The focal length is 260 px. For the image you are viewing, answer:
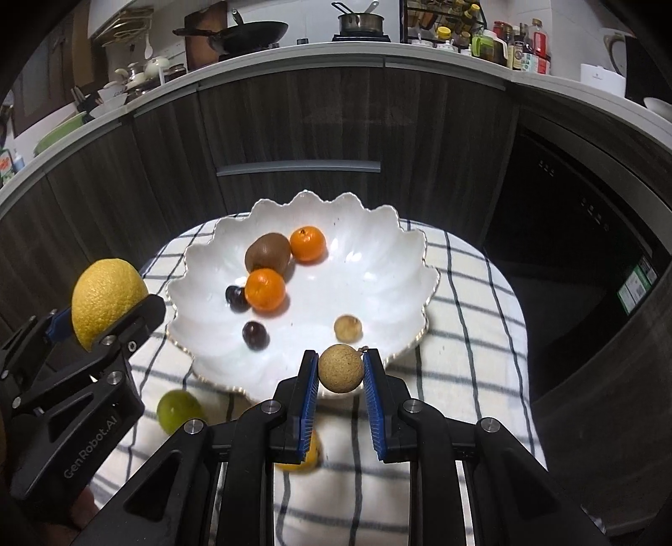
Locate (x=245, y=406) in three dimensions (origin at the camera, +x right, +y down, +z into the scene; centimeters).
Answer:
(-9.2, 11.2, 22.0)

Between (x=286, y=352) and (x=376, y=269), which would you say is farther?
(x=376, y=269)

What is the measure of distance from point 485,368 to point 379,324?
0.127 metres

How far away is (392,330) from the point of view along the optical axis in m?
0.248

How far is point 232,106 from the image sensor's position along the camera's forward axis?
61.3cm

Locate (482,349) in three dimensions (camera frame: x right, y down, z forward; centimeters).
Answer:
(15.7, 6.6, 25.1)

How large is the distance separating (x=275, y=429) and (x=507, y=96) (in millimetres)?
876

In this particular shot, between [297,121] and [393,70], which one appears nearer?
[393,70]

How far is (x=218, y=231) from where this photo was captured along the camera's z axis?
1.020 feet

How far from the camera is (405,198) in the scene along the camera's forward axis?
0.806m

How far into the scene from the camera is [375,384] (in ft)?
0.295

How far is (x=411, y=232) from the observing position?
0.282m

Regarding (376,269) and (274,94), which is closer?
(376,269)

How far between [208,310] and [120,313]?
18.4 centimetres

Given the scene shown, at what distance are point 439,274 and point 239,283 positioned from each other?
0.783ft

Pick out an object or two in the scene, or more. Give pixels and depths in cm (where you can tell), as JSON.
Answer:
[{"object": "oven", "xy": [580, 252]}, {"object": "kiwi", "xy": [268, 252], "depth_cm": 28.8}, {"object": "white checked cloth", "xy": [471, 336], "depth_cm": 26.4}, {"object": "green fruit", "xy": [179, 410], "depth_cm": 17.4}, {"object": "small tan longan", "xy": [341, 368], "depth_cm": 10.7}]

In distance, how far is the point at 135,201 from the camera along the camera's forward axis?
0.779m

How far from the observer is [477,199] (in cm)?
75.1
